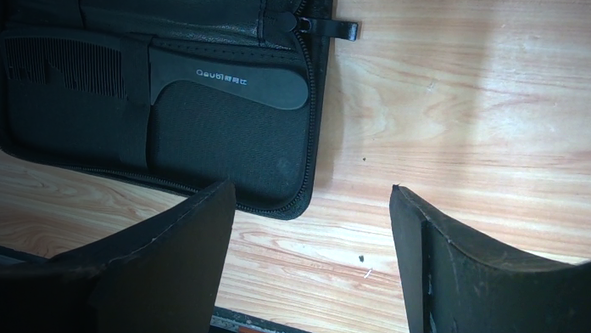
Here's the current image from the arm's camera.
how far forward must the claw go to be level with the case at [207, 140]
5.3 cm or so.
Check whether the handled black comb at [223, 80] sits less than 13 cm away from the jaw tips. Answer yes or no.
yes
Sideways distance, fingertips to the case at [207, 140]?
6.2 cm left, more or less.
